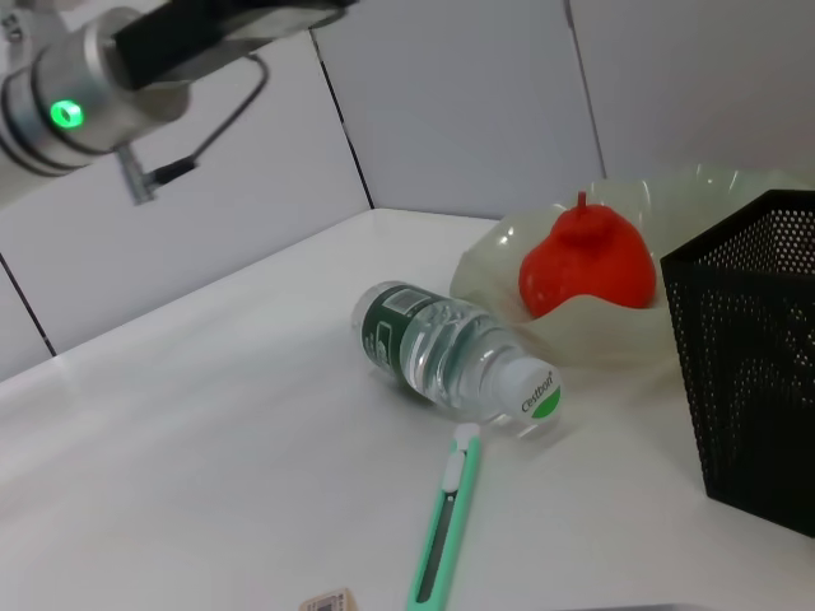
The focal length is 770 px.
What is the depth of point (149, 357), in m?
0.716
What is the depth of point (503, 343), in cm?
41.5
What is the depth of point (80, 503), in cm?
49.5
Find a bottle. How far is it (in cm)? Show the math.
Position in the image: (439, 344)
Endpoints: (429, 398), (490, 315)
Size in the image = √((490 − 429)² + (398 − 315)²) = 103 px
Actual size ≈ 6.0 cm
Distance from the camera = focal length × actual size ÷ size in the image = 770 × 6.0 ÷ 103 = 44.9 cm
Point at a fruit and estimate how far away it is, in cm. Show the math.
Position in the image: (595, 253)
Endpoints: (525, 257), (646, 247)
Size in the image = √((646 − 525)² + (257 − 247)²) = 121 px
Actual size ≈ 7.6 cm
Distance from the camera = focal length × actual size ÷ size in the image = 770 × 7.6 ÷ 121 = 48.4 cm
